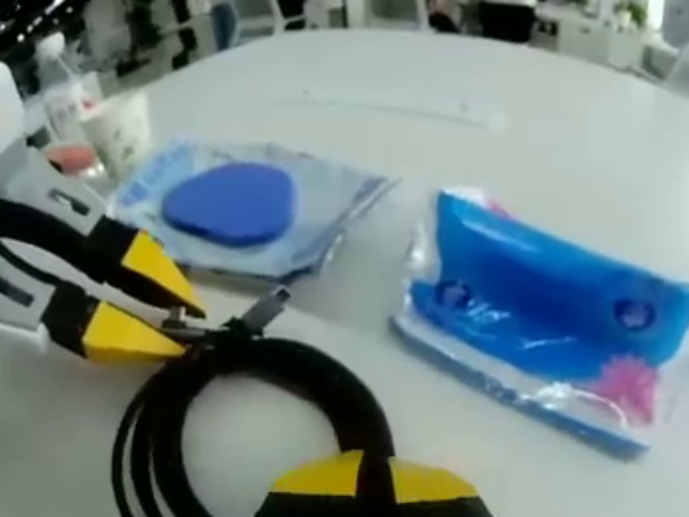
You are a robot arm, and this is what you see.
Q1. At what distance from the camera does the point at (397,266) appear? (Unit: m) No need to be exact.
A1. 0.20 m

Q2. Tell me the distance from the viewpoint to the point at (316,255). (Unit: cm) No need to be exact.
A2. 18 cm

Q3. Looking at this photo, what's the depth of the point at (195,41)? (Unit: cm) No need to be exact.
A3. 391 cm

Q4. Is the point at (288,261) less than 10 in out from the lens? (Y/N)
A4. Y

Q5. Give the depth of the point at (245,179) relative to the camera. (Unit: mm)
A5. 262 mm

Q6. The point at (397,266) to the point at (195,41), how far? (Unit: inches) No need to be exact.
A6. 196 in

